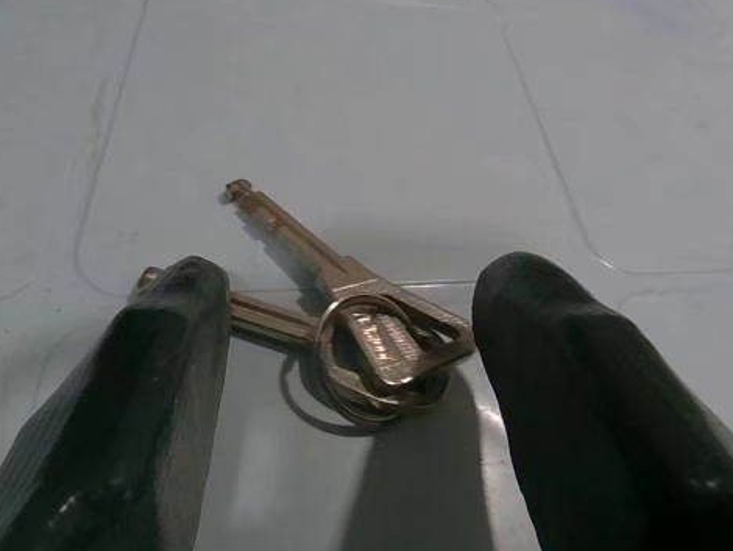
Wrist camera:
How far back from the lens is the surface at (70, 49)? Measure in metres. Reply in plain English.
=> That's 0.156 metres.
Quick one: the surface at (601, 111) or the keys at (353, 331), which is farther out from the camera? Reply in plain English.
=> The surface at (601, 111) is further away.
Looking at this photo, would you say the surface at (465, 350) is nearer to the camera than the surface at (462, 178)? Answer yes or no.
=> Yes
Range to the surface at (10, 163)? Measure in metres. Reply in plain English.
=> It's roughly 0.129 metres from the lens.
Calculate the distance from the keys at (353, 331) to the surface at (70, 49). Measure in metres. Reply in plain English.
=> Around 0.113 metres.
